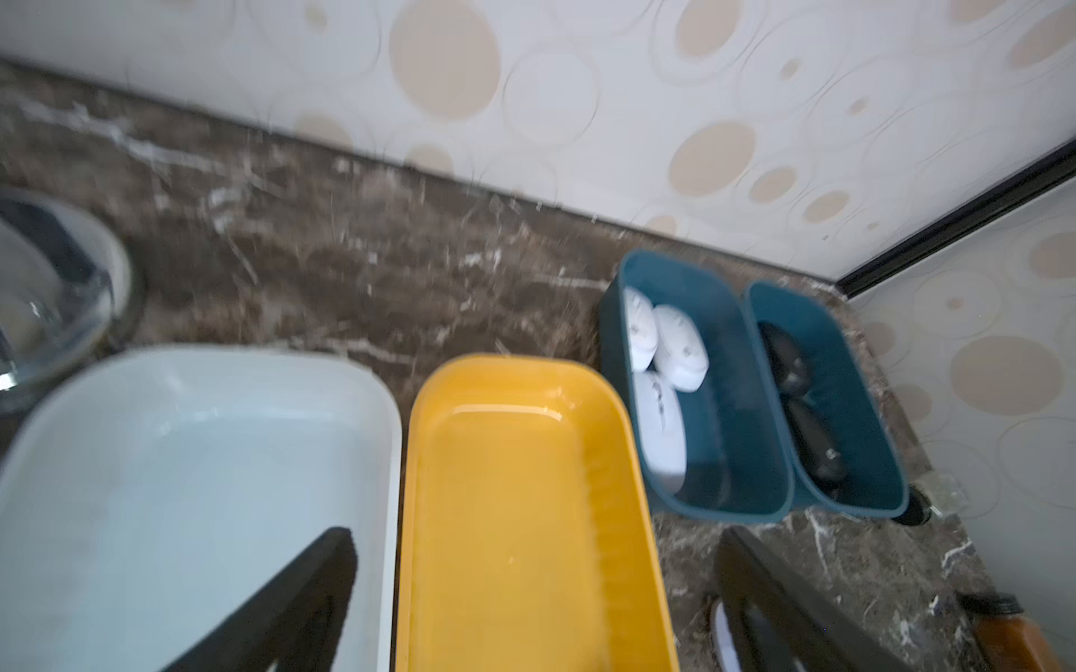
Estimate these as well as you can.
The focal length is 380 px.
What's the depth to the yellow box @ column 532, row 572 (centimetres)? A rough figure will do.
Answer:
28 centimetres
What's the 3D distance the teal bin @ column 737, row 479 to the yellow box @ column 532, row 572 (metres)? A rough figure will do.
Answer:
0.22 metres
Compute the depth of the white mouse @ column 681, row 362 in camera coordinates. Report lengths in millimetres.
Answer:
392 millimetres
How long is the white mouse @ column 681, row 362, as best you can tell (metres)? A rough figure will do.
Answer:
0.09 metres
